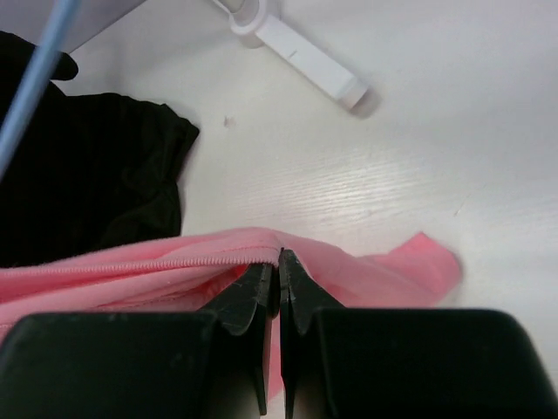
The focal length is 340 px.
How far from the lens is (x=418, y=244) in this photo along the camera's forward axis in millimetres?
289

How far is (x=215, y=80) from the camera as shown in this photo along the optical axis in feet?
1.458

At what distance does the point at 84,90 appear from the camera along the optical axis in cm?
61.4

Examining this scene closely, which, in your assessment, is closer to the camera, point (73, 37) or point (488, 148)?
point (488, 148)

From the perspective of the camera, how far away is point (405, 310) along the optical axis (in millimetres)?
34

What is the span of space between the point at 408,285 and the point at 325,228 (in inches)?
3.93

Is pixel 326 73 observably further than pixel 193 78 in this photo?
No

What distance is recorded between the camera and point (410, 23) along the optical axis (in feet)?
1.056

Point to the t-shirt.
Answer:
[132, 266]

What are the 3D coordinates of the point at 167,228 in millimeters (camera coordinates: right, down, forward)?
(-140, 26, 444)

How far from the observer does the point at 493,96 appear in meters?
0.278

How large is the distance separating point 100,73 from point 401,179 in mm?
545

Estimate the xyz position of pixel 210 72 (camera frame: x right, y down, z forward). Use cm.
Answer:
(-8.6, -17.8, 45.1)

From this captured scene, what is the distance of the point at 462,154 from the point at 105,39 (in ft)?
1.998

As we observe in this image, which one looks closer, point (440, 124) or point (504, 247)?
point (504, 247)

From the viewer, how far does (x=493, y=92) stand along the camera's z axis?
0.915 ft

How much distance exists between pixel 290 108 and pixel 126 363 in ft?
1.215

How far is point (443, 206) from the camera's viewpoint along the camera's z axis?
287 mm
